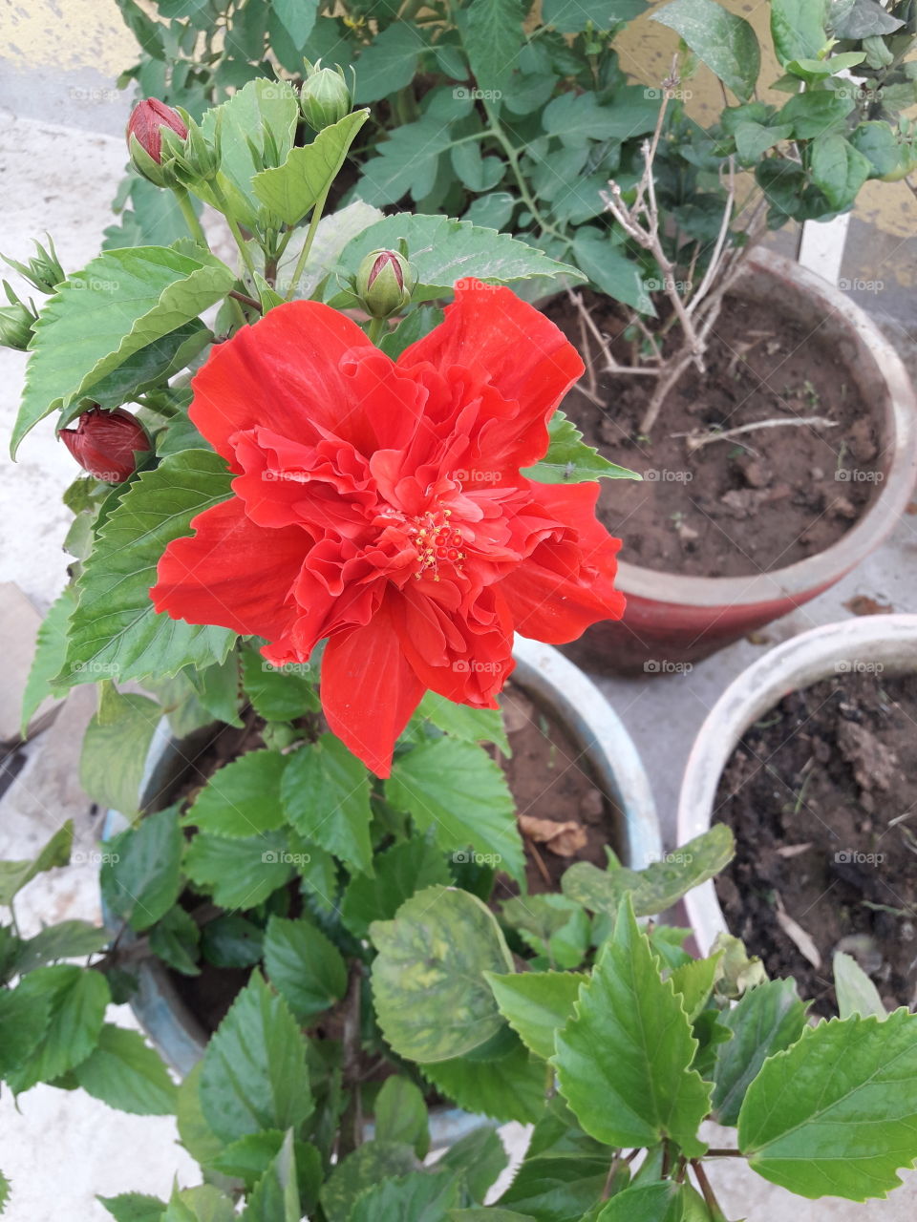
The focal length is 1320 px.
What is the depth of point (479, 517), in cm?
36.0
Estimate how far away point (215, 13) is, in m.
0.700
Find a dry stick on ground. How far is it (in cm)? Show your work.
Position in the image: (751, 428)
Opposite edges: (671, 436), (835, 420)
Span in the image = sqrt((835 - 671)^2 + (436 - 420)^2) = 165 px
Physical span: about 9.2 cm
Depth = focal length * physical span / span in the image = 1320 * 9.2 / 165 = 73.6 cm
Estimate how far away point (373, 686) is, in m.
0.380
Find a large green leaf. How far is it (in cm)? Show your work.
Position in the image: (632, 1051)
Opposite edges: (625, 897), (647, 1144)
Span in the image = sqrt((647 - 625)^2 + (1144 - 897)^2) = 248 px
Physical span: about 6.8 cm
Depth = focal length * physical span / span in the image = 1320 * 6.8 / 248 = 36.2 cm
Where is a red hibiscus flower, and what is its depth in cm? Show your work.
Position in the image: (393, 509)
Opposite edges: (341, 314), (389, 769)
Span in the image = sqrt((389 - 341)^2 + (769 - 314)^2) = 458 px
Physical span: about 12.6 cm
Depth = focal length * physical span / span in the image = 1320 * 12.6 / 458 = 36.3 cm
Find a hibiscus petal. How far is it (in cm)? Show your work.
Position in the image: (502, 366)
Opposite edges: (458, 287), (546, 446)
Span in the image = sqrt((546 - 458)^2 + (446 - 287)^2) = 182 px
Physical span: about 5.1 cm
Depth = focal length * physical span / span in the image = 1320 * 5.1 / 182 = 37.0 cm
